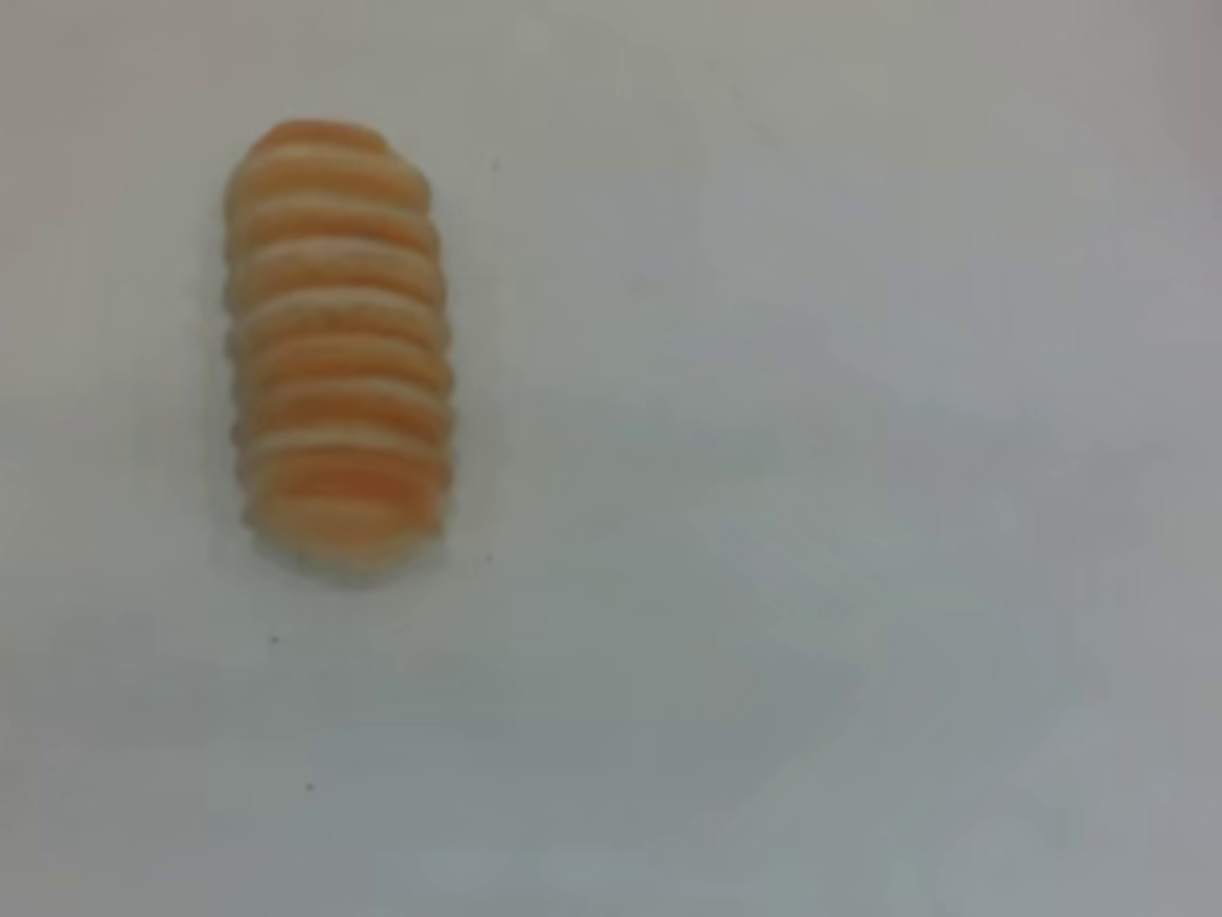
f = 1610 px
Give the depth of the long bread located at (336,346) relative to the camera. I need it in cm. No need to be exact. 45 cm, roughly.
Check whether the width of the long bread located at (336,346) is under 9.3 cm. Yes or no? yes
